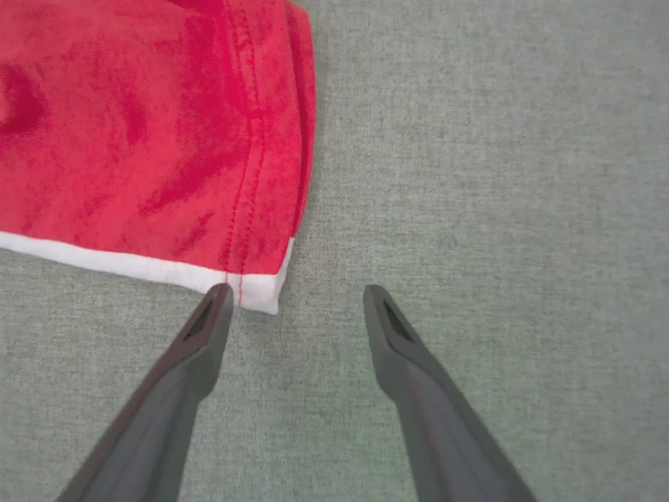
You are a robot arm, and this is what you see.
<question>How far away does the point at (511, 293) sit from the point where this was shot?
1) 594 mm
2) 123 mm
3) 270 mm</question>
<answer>2) 123 mm</answer>
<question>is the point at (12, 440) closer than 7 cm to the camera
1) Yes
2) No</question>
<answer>2) No</answer>
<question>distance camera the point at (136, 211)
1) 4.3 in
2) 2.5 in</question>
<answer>1) 4.3 in</answer>
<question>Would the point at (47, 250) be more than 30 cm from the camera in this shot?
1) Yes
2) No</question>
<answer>2) No</answer>
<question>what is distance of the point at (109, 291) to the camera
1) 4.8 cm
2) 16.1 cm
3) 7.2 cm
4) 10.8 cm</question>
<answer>4) 10.8 cm</answer>
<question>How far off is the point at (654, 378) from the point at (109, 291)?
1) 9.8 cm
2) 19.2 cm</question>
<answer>2) 19.2 cm</answer>
